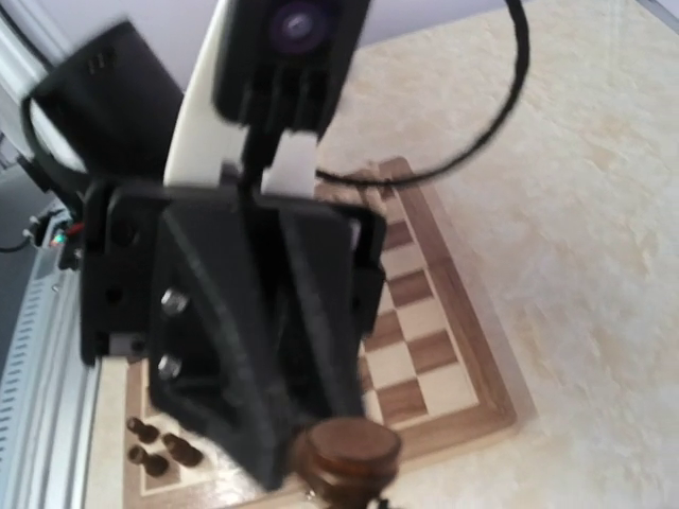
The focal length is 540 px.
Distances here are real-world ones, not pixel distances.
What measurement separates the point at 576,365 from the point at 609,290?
0.07m

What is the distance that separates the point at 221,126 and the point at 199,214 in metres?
0.04

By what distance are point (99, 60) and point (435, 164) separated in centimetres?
39.4

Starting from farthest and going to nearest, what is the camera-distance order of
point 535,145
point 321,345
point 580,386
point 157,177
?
point 535,145, point 580,386, point 157,177, point 321,345

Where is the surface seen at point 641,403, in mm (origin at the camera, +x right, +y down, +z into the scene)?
(209, 101, 333)

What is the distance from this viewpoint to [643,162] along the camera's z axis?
18.12 inches

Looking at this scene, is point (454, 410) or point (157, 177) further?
point (454, 410)

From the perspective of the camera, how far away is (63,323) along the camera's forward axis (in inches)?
21.17

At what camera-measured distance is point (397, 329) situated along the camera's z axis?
0.40 meters

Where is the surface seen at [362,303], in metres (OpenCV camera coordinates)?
(0.010, 0.017, 0.191)

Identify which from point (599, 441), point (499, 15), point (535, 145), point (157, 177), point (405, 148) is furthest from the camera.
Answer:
point (499, 15)

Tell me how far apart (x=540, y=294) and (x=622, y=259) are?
0.248 feet

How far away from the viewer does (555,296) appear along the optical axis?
0.40 meters

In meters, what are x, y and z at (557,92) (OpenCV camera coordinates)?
(0.244, -0.177, 0.555)

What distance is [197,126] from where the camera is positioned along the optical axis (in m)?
0.17

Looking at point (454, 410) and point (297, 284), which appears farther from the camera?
point (454, 410)

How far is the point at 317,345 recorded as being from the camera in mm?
123

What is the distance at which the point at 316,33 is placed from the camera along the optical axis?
13.7 cm

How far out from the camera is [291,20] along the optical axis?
133mm

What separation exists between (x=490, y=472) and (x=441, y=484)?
33 mm

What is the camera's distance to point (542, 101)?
1.810 feet

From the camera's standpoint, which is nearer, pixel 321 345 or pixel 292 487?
pixel 321 345

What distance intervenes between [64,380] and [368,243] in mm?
425
